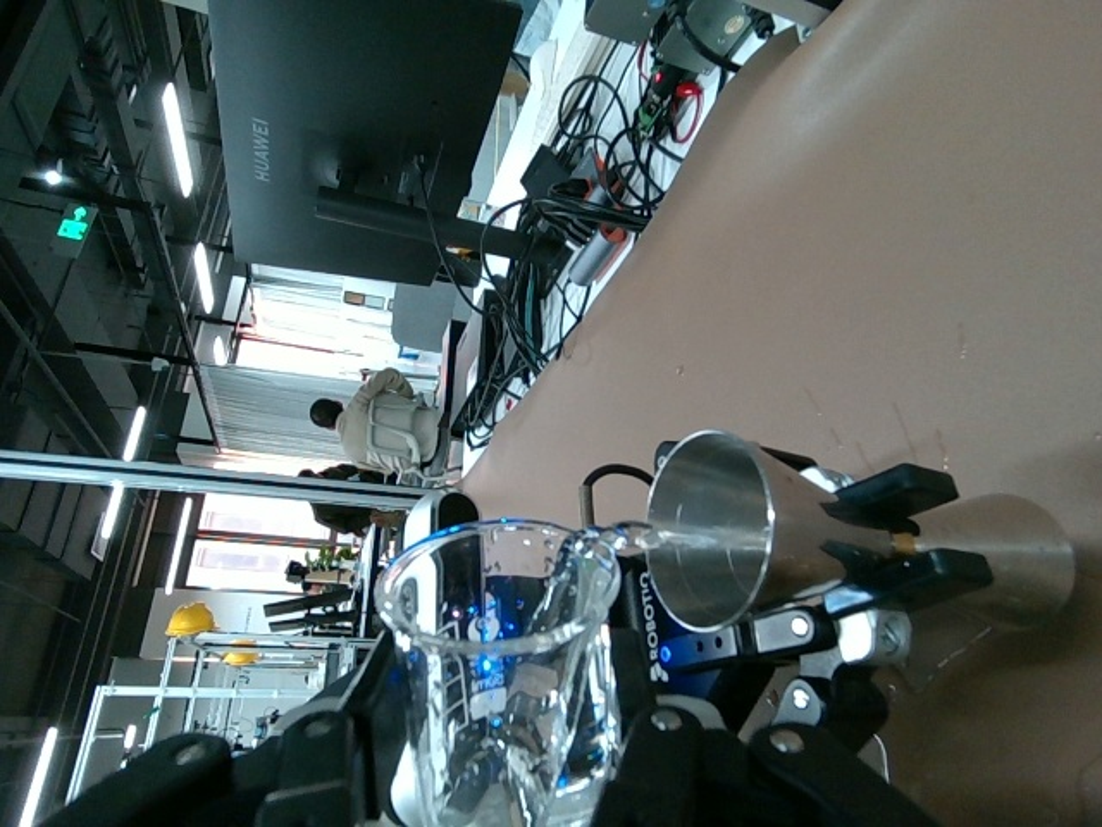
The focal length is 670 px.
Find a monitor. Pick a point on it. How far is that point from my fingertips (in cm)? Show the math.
Where the fingertips would meet: pixel (511, 658), depth: about 16.4 cm
Monitor: pixel (345, 138), depth: about 83.2 cm
Ahead = object depth - fingertip depth = 83.2 - 16.4 = 66.8 cm
Right of the fingertips: about -25.3 cm
Down from the fingertips: about -40.7 cm
Distance = sqrt(ahead^2 + right^2 + down^2) = sqrt(66.8^2 + (-25.3)^2 + (-40.7)^2) = 82.2 cm
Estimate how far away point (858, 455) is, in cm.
34.3
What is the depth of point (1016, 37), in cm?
28.6
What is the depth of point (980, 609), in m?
0.22
